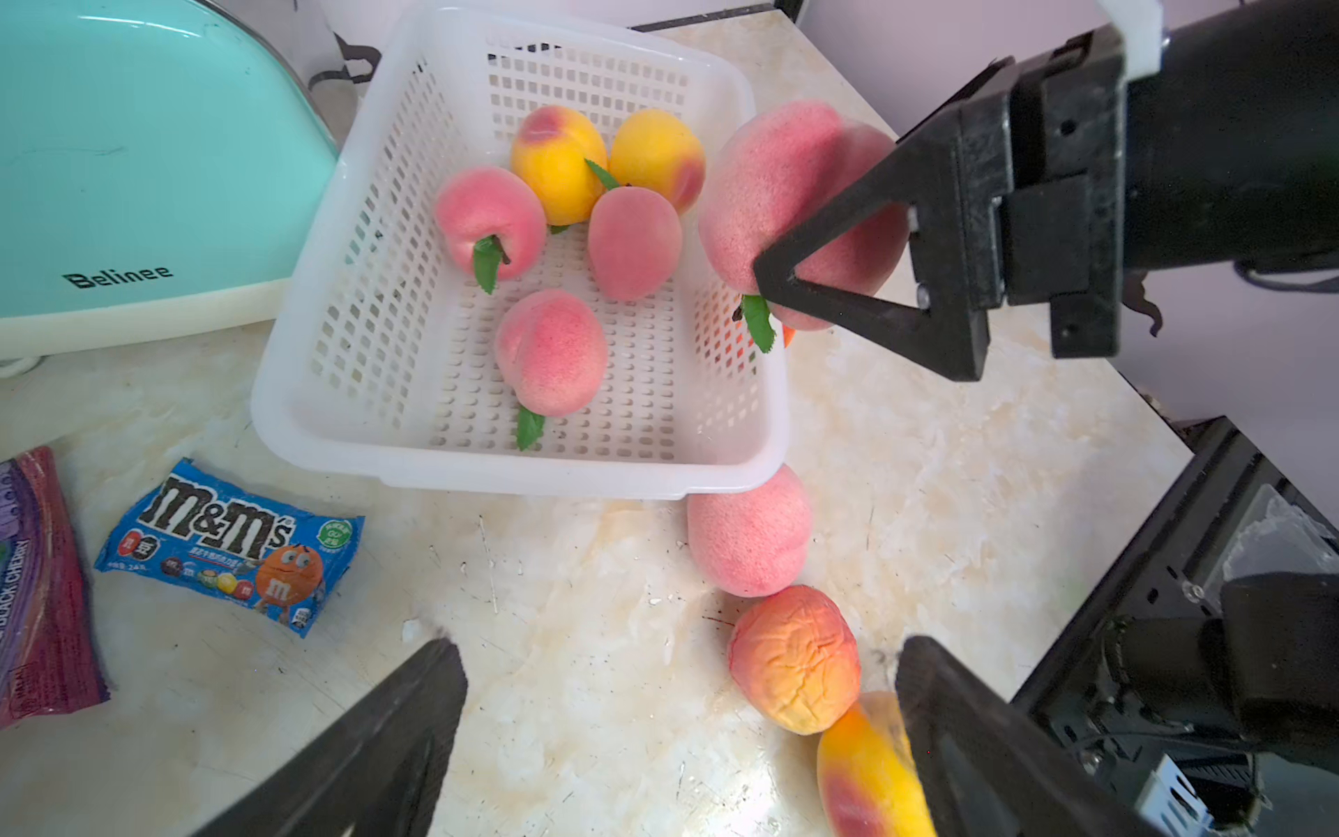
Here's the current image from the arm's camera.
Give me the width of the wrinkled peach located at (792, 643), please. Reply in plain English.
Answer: Edge to edge, the wrinkled peach located at (792, 643) spans 67 mm.
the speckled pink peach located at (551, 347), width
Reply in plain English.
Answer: The speckled pink peach located at (551, 347) has a width of 66 mm.
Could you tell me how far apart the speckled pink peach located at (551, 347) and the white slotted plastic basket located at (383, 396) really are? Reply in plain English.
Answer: The segment joining the speckled pink peach located at (551, 347) and the white slotted plastic basket located at (383, 396) has a length of 109 mm.
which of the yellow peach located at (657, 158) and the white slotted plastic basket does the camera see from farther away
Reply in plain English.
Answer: Between the yellow peach located at (657, 158) and the white slotted plastic basket, the one lying at greater depth is the yellow peach.
